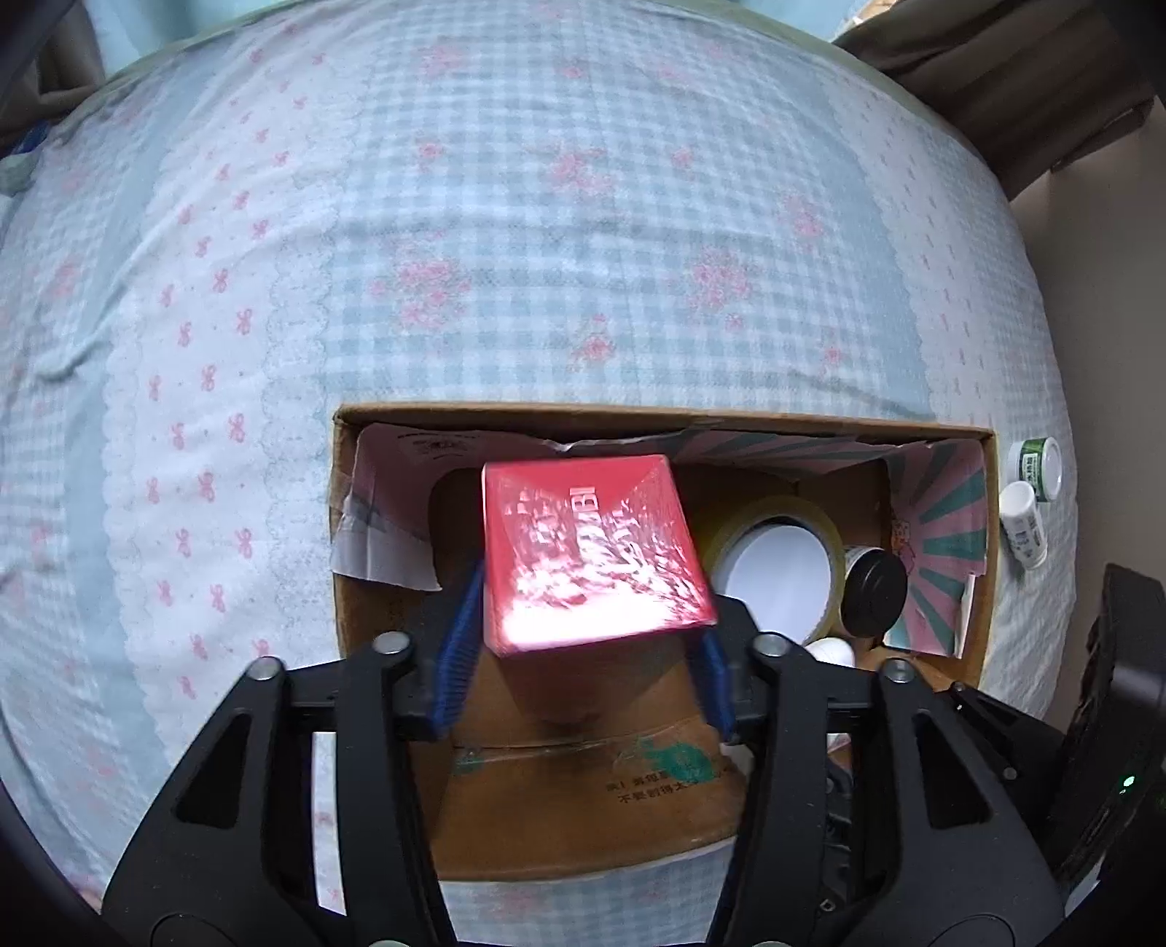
Question: What's the range from the camera to the red carton?
Options: 0.405 meters | 0.086 meters | 0.187 meters
Answer: 0.086 meters

Question: What would you say the width of the red carton is?
Options: 0.028 meters | 0.063 meters | 0.042 meters
Answer: 0.042 meters

